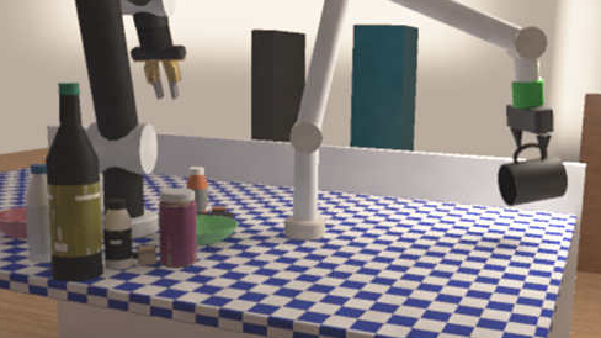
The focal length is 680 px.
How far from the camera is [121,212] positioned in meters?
1.13

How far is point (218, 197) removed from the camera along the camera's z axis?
173.3 centimetres

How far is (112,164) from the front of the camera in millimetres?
1323

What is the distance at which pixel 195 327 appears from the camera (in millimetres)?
2097

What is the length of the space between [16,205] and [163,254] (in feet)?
2.09

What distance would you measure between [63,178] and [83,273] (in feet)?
0.49

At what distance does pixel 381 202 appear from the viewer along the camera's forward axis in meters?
1.70

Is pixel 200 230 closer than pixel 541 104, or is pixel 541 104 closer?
pixel 541 104

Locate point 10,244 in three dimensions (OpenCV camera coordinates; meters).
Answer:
(-0.526, 0.139, 1.285)

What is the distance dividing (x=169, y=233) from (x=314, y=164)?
1.078ft

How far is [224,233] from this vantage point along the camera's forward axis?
1273mm

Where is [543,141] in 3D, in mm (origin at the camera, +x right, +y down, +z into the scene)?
(460, -52, 1263)

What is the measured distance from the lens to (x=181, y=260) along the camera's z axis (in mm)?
1142

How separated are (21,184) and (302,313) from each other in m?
1.21

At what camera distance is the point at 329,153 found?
183.2 cm
